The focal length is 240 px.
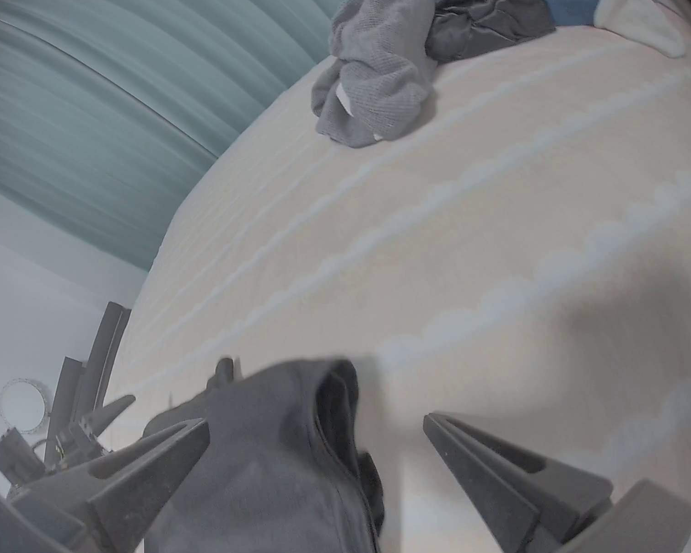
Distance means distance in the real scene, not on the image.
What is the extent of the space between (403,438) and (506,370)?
0.053 m

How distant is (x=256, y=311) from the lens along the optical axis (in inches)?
7.72

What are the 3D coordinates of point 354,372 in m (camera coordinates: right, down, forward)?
(0.005, 0.048, 0.115)

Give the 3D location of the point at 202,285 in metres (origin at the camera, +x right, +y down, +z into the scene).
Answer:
(-0.211, 0.010, 0.312)

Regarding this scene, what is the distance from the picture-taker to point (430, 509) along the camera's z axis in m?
0.068

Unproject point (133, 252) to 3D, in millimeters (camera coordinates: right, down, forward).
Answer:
(-2018, -289, 1747)

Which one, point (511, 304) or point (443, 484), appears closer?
point (443, 484)

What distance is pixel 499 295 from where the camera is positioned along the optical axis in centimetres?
9.9

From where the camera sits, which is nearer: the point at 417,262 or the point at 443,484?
the point at 443,484

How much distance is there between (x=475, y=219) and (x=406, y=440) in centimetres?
11.6

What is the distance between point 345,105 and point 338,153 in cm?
5.3

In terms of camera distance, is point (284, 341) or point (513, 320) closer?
point (513, 320)

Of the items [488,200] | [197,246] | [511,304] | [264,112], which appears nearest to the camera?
[511,304]

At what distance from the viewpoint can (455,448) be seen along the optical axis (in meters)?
0.064

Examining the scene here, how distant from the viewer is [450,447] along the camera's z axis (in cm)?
6.7

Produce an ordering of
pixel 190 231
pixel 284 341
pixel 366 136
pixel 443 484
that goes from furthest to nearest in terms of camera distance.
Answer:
pixel 190 231, pixel 366 136, pixel 284 341, pixel 443 484

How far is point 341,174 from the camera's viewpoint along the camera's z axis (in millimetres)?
221

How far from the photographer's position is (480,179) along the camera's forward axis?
0.131 metres

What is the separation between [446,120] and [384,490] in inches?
9.86

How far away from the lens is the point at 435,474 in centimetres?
7.6

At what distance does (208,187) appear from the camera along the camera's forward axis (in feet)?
2.522

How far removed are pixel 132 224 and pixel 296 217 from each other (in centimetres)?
219.7
